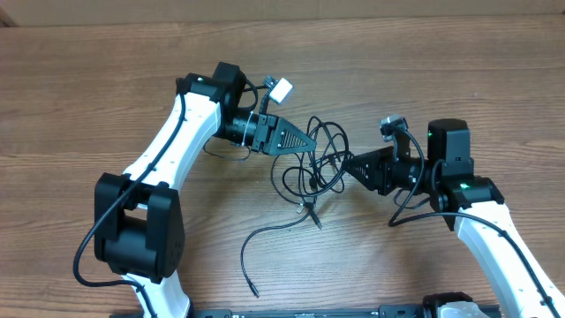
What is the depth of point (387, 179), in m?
0.69
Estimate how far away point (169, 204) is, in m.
0.45
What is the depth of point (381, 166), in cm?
68.0
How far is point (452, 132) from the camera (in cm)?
60.0
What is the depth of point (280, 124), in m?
0.67
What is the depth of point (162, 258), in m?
0.47
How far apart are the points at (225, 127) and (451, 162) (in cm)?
36.2
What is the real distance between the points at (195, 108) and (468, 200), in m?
0.40
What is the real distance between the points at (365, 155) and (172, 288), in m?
0.42
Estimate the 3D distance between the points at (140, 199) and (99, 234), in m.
0.06
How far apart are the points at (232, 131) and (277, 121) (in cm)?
7.7
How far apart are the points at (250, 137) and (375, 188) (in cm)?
24.3
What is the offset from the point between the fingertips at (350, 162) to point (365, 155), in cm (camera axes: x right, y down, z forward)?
2.9, -1.5, -0.8
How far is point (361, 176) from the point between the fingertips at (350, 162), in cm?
4.7
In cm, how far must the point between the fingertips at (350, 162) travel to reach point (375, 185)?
8.1
